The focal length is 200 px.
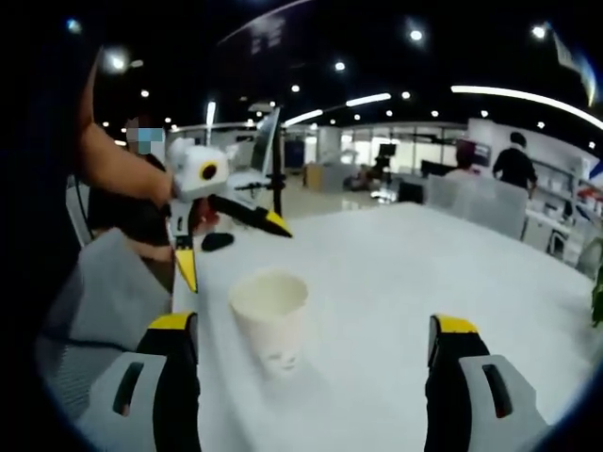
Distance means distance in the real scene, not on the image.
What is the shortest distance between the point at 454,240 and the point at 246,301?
0.699 m

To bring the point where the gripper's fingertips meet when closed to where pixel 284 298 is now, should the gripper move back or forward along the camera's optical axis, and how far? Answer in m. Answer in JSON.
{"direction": "forward", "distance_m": 0.055}

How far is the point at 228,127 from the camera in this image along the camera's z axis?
5.488m

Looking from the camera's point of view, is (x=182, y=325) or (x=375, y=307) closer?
(x=182, y=325)

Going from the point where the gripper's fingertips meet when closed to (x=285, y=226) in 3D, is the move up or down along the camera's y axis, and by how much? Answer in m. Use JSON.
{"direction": "up", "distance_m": 0.060}

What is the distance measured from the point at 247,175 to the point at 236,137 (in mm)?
6055

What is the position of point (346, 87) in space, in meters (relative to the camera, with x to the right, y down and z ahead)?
(0.790, -3.239, 3.653)

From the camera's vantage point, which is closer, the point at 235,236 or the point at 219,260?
the point at 219,260

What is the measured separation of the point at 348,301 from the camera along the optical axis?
0.322 m

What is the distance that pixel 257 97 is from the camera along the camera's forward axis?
13.532ft

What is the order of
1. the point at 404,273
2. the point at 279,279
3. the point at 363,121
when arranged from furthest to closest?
the point at 363,121, the point at 404,273, the point at 279,279

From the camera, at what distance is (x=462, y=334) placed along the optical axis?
67 millimetres

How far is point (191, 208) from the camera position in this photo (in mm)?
233

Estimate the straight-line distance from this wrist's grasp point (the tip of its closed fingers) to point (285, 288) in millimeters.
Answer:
68

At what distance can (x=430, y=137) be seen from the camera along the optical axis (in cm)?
461.3

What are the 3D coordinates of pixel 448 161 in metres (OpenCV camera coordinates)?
(3.860, -1.929, 4.458)

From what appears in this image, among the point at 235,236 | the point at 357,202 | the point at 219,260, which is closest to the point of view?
the point at 219,260

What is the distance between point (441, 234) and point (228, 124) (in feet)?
21.994

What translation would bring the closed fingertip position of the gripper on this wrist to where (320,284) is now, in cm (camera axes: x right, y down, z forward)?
(0.7, 4.9, 24.1)

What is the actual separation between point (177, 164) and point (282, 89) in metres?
4.899

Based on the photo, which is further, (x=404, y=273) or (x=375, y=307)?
(x=404, y=273)

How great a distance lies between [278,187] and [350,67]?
11.511 ft

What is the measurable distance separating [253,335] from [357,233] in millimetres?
520

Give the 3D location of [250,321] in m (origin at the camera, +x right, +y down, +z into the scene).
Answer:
(-0.049, 0.073, 0.142)

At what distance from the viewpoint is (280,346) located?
154 mm

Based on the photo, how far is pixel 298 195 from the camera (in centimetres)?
522.1

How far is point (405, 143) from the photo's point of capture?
16.879 ft
